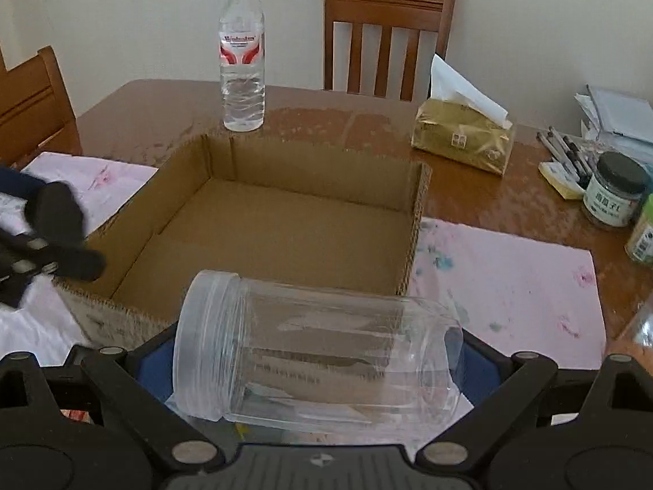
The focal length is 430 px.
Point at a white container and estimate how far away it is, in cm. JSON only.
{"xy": [289, 358], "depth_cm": 10.8}
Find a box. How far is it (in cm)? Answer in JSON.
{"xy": [251, 206], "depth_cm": 44.5}
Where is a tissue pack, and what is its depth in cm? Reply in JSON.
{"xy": [454, 131], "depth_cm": 51.6}
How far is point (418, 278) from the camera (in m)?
0.39
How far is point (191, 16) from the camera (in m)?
1.29
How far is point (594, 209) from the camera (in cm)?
44.2
